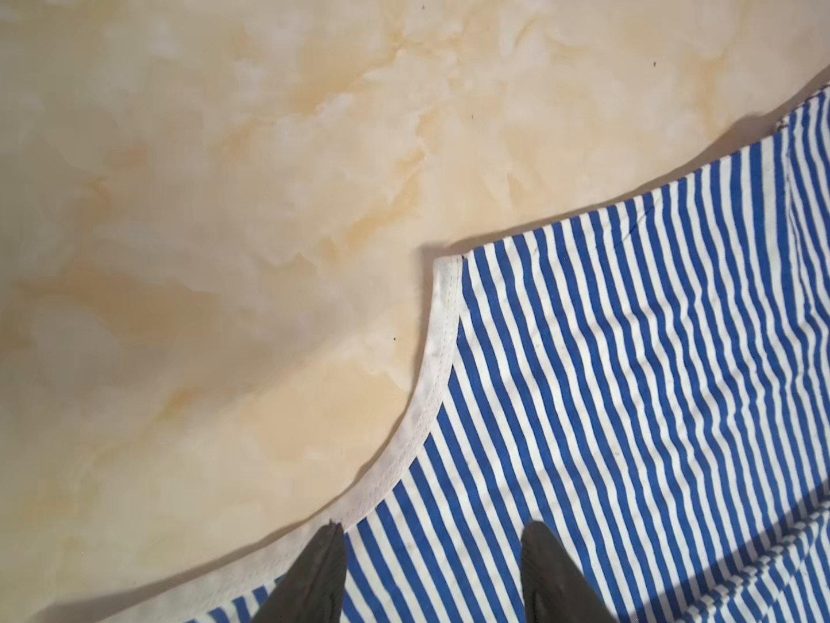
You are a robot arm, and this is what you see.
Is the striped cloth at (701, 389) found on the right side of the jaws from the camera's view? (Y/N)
Y
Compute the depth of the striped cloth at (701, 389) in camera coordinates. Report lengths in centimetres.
19.5
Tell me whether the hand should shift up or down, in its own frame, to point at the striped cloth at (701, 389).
down
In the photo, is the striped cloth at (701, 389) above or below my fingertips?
above
